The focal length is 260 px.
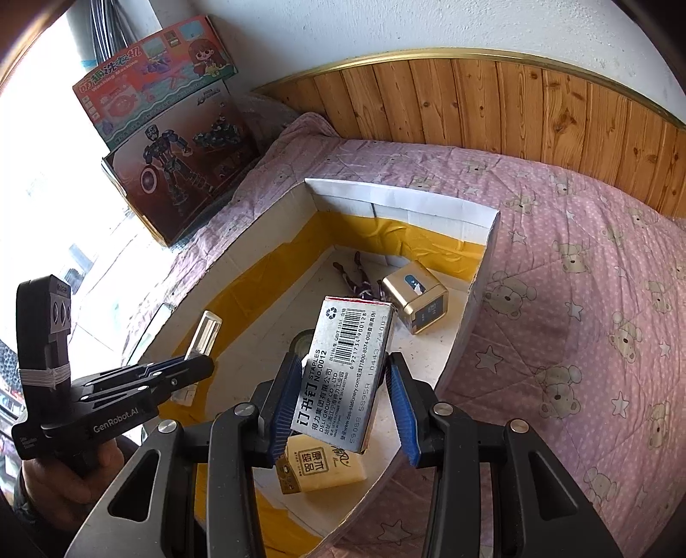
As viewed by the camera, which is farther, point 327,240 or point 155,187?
point 155,187

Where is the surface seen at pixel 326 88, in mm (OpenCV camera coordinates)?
(-43, -529, 541)

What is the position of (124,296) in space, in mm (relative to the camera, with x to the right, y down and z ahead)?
(-625, 17, 565)

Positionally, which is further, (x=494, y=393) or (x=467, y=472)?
(x=494, y=393)

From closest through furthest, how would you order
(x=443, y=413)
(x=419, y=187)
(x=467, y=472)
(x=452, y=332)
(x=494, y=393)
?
(x=467, y=472), (x=443, y=413), (x=494, y=393), (x=452, y=332), (x=419, y=187)

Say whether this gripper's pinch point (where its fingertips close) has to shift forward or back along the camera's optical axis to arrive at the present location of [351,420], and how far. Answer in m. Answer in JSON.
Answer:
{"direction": "back", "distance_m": 0.024}

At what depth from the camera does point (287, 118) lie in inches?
25.57

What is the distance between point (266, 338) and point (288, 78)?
2.323ft

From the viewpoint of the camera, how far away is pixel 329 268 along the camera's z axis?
0.360 metres

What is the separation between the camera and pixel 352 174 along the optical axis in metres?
0.517

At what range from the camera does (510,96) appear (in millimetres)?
318

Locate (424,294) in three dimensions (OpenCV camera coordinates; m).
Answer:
(0.076, 0.003, 0.239)

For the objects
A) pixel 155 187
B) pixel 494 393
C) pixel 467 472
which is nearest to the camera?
pixel 467 472

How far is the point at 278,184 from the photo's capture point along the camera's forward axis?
1.915 ft

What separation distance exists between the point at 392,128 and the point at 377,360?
0.623 m

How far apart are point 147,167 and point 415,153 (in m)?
0.666

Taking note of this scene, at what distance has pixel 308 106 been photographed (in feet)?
2.035

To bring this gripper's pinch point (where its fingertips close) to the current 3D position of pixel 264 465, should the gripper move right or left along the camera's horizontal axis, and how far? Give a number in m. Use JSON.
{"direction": "left", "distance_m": 0.025}

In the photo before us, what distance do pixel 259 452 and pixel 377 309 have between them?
0.079 meters

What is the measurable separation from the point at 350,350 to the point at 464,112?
554 millimetres

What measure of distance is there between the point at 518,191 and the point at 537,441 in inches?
17.23

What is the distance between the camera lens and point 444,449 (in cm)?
6.1

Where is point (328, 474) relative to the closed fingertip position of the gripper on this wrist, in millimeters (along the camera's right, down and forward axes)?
(-13, 115, 51)

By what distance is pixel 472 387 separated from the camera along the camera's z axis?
0.217 metres

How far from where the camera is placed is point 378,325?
11.6 centimetres

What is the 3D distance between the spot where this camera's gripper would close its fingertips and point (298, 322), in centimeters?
20.1

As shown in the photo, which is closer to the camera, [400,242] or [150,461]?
[150,461]
